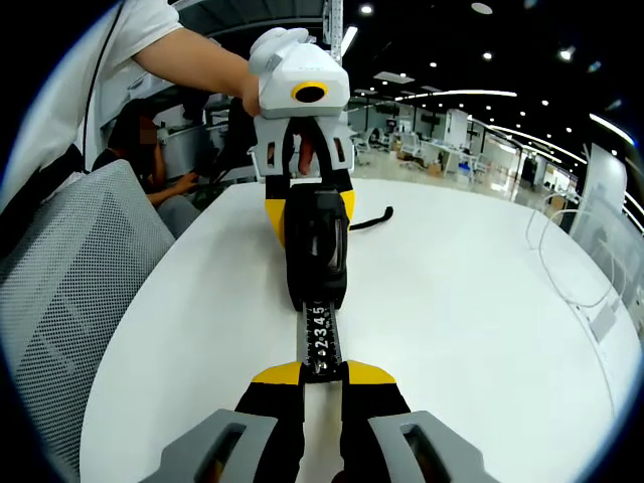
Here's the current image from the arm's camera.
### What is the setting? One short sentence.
It is a large indoor workspace with a dark ceiling and many lights.

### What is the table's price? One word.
Unknown

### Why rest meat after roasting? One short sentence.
Resting lets the juices settle so the meat stays moist when cut.

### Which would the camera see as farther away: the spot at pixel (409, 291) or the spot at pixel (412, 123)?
the spot at pixel (412, 123)

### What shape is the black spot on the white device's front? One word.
Oval

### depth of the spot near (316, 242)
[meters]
around 0.14 meters

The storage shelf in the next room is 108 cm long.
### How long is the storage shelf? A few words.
108 cm long

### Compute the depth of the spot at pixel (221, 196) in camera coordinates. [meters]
around 0.40 meters

